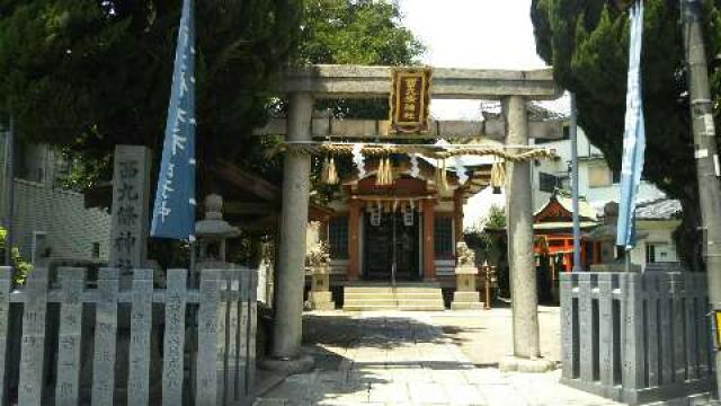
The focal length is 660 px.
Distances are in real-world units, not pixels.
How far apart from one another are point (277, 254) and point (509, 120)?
4.61 m

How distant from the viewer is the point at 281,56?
30.8 ft

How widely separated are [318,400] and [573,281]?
372cm

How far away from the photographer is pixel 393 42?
22.3m

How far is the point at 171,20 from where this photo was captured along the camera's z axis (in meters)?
8.05

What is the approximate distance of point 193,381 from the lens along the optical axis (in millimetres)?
6848

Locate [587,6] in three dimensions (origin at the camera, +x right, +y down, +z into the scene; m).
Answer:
(3.23, -2.80, 9.33)

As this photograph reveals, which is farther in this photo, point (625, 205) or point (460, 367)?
point (460, 367)

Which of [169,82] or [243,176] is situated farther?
[243,176]

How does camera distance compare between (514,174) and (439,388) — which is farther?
(514,174)

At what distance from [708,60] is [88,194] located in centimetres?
981

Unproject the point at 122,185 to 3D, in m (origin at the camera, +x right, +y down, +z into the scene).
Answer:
(-2.94, -0.22, 8.09)

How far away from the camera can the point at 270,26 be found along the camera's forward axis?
8797 mm

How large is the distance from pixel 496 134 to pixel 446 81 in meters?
1.21

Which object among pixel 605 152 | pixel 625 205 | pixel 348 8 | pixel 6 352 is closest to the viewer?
pixel 6 352

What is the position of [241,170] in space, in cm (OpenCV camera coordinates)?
(-197, -53, 1088)

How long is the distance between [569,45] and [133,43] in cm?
602

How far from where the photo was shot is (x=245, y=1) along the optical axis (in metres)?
8.39

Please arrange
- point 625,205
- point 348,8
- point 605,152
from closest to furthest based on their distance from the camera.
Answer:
1. point 625,205
2. point 605,152
3. point 348,8

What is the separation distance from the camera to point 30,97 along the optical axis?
7.00m

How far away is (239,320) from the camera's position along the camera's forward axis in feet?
24.1

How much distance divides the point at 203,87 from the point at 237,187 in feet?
12.6

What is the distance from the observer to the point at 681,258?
1039 cm
